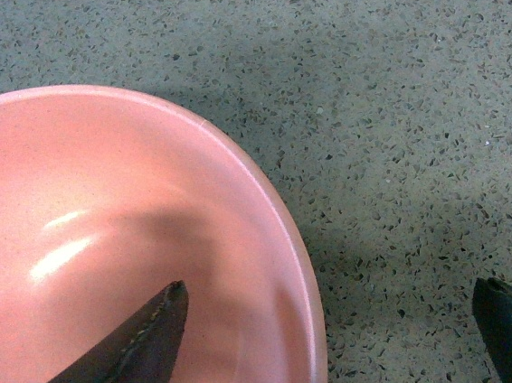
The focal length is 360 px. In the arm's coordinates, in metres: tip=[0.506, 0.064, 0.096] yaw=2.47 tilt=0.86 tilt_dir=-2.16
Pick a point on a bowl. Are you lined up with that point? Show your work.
Bowl: pixel (129, 198)
Where the gripper would land if lowered vertically: (318, 288)
Error right in the picture ≈ -0.067 m
Error up in the picture ≈ 0.033 m
Picture right, in the arm's axes = (cos(yaw), sin(yaw)) = (cos(2.47), sin(2.47)) = (-0.783, 0.622)
Picture up, in the arm's axes = (-sin(yaw), cos(yaw)) = (-0.622, -0.783)
Move = error right × picture right + error up × picture up = -0.067 × (-0.783, 0.622) + 0.033 × (-0.622, -0.783) = (0.032, -0.068) m
Goal = tip + move = (0.506, 0.064) + (0.032, -0.068) = (0.538, -0.004) m
Length of the move = √(0.032² + (-0.068)²) = 0.075 m
Lined up (within 0.02 m)? 0.075 ≥ 0.02, so no
